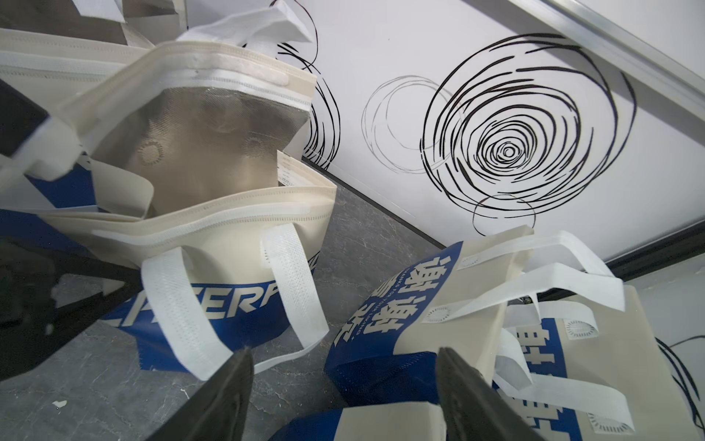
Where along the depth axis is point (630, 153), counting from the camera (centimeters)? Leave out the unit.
39.8

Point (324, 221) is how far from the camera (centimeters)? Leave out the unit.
22.3

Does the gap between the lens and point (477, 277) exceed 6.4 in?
Yes

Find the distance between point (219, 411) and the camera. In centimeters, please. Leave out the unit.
7.0

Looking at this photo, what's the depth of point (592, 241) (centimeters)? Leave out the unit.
50.0

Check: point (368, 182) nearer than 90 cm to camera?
Yes

